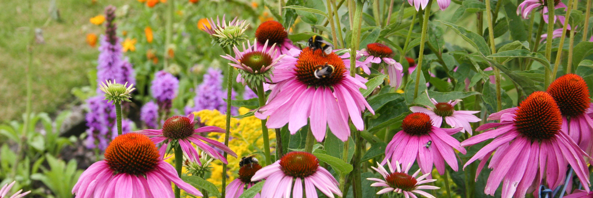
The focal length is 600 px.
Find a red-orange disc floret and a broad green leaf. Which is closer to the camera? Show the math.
Red-orange disc floret: pixel (131, 154), depth ≈ 41.1 cm
Broad green leaf: pixel (469, 37), depth ≈ 53.4 cm
Comparison: 41.1 < 53.4
Closer: red-orange disc floret
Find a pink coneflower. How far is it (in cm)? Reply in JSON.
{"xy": [316, 89], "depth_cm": 42.3}
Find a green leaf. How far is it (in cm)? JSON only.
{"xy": [523, 55], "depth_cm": 47.6}
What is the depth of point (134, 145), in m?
0.413
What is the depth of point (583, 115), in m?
0.459
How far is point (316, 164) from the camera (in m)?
0.404
